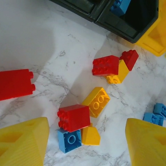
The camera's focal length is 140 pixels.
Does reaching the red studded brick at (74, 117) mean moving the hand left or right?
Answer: left
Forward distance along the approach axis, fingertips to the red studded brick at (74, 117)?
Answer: ~80 mm
